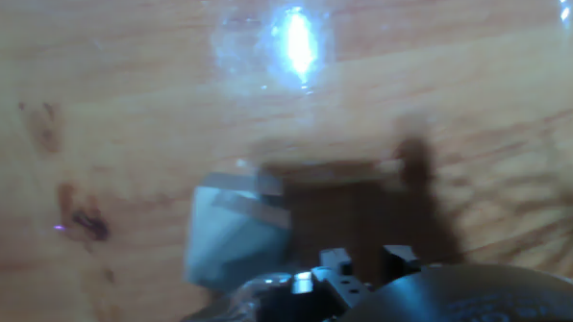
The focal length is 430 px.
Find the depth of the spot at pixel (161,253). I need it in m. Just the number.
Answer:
0.370
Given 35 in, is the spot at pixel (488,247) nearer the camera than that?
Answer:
Yes.
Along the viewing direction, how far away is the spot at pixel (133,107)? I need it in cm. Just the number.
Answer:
35.8
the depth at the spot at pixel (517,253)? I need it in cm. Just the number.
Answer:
37.0
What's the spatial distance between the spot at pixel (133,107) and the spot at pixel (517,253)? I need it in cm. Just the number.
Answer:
34.4
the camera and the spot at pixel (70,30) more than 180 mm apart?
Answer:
Yes.
